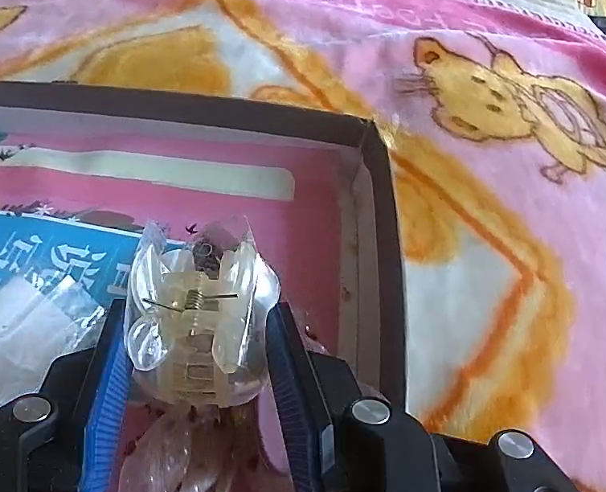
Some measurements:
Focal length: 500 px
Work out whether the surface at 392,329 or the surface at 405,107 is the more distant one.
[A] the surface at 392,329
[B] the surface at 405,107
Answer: B
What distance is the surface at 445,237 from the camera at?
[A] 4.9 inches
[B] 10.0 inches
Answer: B
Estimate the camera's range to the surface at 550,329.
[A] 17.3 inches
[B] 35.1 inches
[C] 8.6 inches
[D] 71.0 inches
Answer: C
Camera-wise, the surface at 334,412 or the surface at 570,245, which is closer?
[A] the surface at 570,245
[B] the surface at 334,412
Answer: B
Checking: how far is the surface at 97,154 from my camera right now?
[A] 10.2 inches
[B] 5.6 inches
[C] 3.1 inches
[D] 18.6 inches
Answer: A
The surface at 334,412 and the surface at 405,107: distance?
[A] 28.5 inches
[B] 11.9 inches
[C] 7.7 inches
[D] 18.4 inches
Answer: B
